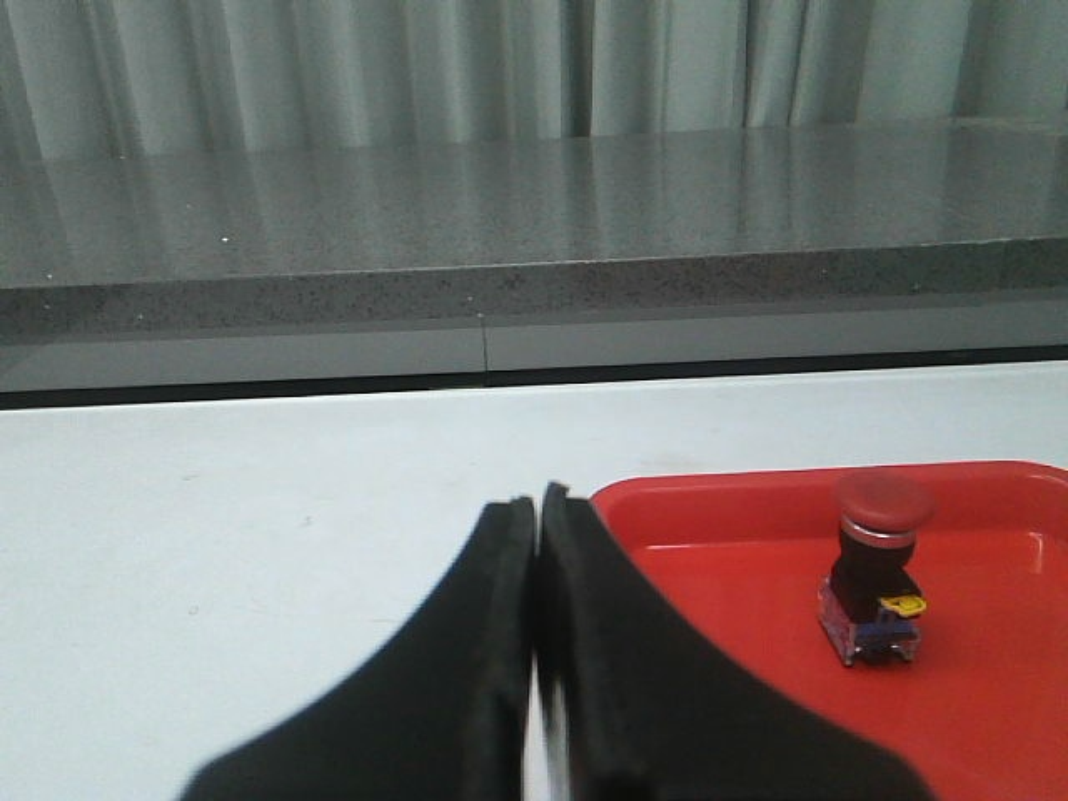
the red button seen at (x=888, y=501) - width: 3.6 cm
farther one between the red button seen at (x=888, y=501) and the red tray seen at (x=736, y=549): The red tray
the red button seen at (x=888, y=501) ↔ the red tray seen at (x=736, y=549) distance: 11.2 cm
